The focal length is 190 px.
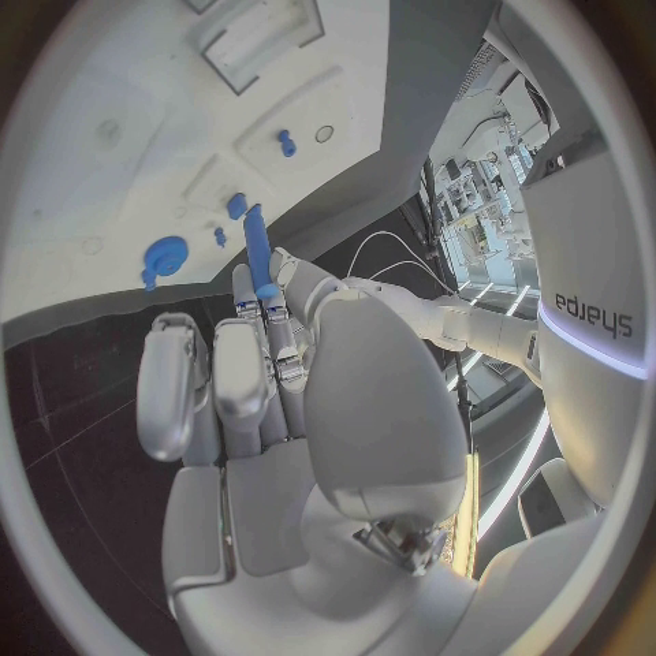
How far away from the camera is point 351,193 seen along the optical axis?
0.346 m

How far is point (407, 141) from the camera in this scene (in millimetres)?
240

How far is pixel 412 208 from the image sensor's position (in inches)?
25.00

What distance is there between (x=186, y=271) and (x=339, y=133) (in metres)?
0.291

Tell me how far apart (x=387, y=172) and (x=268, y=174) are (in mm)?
272

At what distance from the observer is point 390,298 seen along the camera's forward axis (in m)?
0.357

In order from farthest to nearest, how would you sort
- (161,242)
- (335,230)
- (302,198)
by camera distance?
(335,230)
(302,198)
(161,242)

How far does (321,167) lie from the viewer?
222mm

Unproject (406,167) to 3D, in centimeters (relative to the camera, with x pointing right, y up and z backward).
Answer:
(19.2, 29.0, -33.2)

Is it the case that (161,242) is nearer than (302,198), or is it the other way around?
(161,242)

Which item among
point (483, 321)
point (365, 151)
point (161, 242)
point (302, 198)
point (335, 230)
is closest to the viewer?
point (161, 242)

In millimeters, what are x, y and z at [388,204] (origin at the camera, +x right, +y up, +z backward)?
(214, 315, -517)

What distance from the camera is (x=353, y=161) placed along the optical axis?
24.3cm

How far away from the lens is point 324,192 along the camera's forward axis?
11.60 inches

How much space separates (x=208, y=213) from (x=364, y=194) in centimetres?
33.7

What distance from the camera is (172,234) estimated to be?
17.2cm

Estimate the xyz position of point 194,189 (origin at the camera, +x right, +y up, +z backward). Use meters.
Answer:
(-0.130, 0.113, -0.141)

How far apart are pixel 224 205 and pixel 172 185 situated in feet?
0.233

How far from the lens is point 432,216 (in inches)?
22.38

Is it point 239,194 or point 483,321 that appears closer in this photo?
point 239,194

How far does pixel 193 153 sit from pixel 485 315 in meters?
0.565

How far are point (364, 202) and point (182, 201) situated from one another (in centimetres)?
41.1
